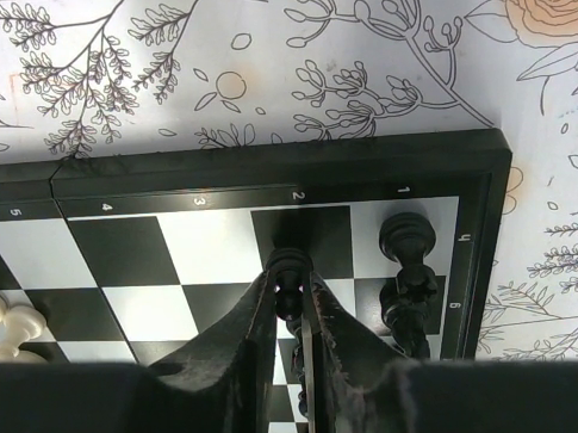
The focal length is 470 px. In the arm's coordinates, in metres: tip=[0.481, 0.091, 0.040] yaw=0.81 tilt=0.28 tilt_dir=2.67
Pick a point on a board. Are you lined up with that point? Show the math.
Board: at (135, 249)
Going straight down, the gripper lands at: (286, 285)
Offset right in the image ≈ -0.054 m
Offset up in the image ≈ 0.001 m
Image right, in the arm's axes = (cos(yaw), sin(yaw)) = (cos(0.81), sin(0.81)) = (0.689, 0.724)
Image up, in the arm's axes = (-sin(yaw), cos(yaw)) = (-0.724, 0.689)
Move = offset right · image right + offset up · image up = -0.054 · (0.689, 0.724) + 0.001 · (-0.724, 0.689) = (-0.038, -0.038) m
New position = tip + move = (0.481, 0.091) + (-0.038, -0.038) = (0.443, 0.053) m
Distance to move = √((-0.038)² + (-0.038)²) = 0.054 m
Lined up (within 0.02 m)? 0.054 ≥ 0.02, so no
